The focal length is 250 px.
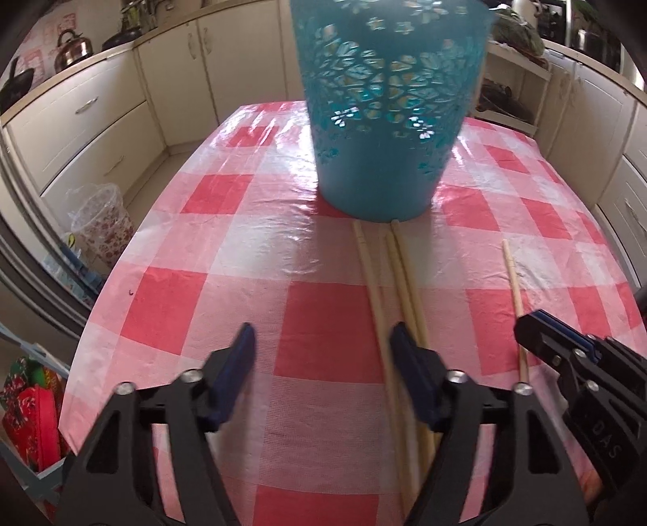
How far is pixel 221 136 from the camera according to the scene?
0.27 meters

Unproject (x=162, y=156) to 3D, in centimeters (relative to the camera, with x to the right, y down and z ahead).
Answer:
(-91.1, -60.8, 111.5)

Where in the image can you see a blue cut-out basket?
(384,109)

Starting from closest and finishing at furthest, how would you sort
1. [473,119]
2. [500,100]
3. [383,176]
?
[383,176], [473,119], [500,100]

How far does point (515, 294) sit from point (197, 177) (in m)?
0.29

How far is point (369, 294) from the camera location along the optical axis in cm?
14.1

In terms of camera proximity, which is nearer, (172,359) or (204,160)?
(172,359)

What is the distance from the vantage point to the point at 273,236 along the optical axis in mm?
171

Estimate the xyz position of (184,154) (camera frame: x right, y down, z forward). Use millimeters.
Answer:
(-783, -617, 1163)

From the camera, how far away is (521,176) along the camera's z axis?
22.2 centimetres

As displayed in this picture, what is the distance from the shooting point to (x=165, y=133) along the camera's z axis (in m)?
1.06

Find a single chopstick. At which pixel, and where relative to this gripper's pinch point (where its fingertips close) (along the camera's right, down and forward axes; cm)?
(514, 291), offset (13.4, -1.5, 0.4)

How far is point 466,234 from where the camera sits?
0.17m

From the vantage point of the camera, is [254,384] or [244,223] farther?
[244,223]

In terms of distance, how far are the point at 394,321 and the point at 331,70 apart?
0.14 metres

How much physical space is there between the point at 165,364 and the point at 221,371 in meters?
0.07

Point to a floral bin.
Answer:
(101, 219)

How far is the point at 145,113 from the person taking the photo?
2.869 ft

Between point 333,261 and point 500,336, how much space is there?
0.12 meters

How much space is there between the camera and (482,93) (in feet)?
2.29
